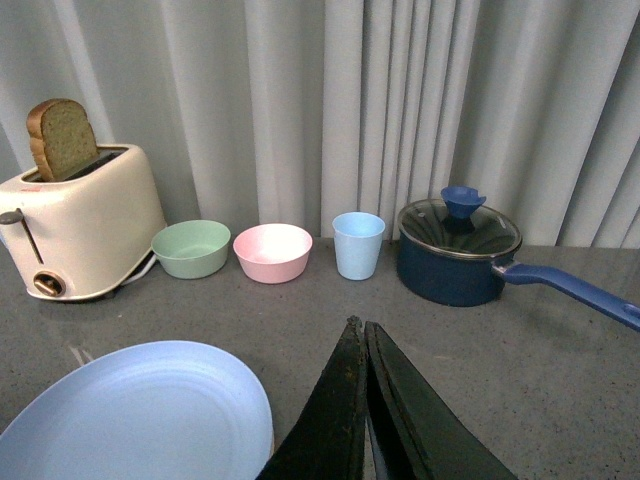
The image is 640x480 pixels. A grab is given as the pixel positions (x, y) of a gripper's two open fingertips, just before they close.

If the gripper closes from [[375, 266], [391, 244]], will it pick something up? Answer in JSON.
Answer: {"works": false, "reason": "slips"}

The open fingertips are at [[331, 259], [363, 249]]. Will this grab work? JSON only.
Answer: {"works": false, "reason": "slips"}

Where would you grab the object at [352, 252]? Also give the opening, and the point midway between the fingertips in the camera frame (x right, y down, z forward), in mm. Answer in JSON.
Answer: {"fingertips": [[330, 254], [389, 251]], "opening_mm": 83, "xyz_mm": [55, 11, 558]}

